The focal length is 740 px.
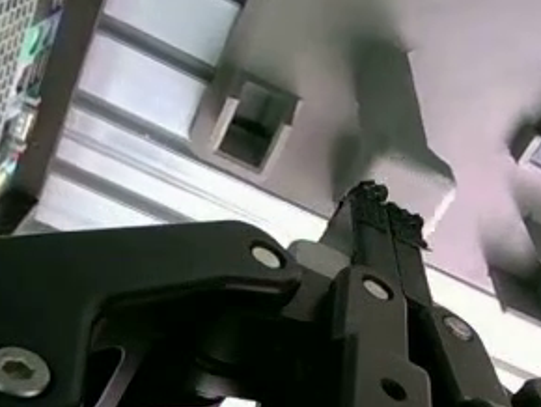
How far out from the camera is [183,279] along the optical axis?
10.2 cm

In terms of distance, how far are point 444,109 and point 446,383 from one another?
0.858ft

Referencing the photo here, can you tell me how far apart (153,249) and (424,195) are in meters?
0.133

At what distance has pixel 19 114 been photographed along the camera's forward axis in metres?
0.339

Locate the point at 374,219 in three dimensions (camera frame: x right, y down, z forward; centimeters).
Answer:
(2.2, 0.4, 15.8)

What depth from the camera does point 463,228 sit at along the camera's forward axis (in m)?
0.379

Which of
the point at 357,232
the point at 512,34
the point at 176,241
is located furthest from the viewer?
the point at 512,34

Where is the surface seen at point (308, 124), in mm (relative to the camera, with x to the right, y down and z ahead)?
(19, -38, 364)

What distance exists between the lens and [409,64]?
0.320 m

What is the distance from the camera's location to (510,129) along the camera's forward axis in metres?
0.354

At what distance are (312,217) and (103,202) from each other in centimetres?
11.0

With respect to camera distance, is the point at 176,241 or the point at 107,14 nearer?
the point at 176,241

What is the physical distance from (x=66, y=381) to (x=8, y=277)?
0.017m

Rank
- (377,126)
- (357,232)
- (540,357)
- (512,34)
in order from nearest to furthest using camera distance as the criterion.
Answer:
(357,232), (377,126), (512,34), (540,357)

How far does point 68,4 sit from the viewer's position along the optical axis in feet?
1.110

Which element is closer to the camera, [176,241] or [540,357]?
[176,241]

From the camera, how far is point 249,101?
13.70 inches

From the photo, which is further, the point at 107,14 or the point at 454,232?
the point at 454,232

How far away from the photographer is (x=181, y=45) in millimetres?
359

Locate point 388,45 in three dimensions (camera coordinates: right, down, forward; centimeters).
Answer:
(5.4, -7.1, 34.4)

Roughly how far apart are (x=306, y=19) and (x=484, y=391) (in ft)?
0.853

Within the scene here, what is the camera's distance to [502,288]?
371mm

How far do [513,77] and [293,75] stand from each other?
102 millimetres
